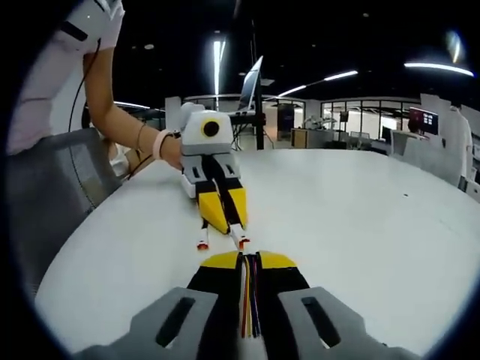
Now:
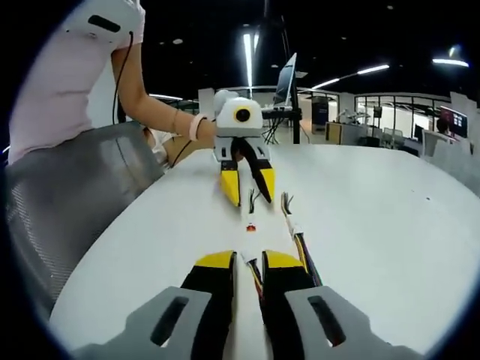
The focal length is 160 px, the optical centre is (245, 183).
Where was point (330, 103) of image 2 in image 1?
[296, 109]
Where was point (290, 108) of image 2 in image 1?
[253, 112]
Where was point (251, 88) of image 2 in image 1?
[218, 96]
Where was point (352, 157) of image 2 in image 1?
[321, 160]
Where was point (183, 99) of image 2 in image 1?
[150, 108]
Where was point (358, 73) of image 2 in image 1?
[325, 79]
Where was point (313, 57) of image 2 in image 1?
[280, 65]
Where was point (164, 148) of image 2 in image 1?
[126, 158]
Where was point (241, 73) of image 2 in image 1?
[209, 81]
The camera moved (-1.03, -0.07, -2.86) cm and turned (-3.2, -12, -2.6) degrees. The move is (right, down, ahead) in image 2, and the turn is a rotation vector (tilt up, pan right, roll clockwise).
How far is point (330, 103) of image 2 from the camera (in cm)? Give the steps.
Same point in image 1: (296, 109)
Lens distortion: too large to triangulate
Depth: about 490.3 cm
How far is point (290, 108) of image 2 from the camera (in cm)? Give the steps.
Same point in image 1: (253, 112)
Lens distortion: too large to triangulate
Depth: about 54.9 cm
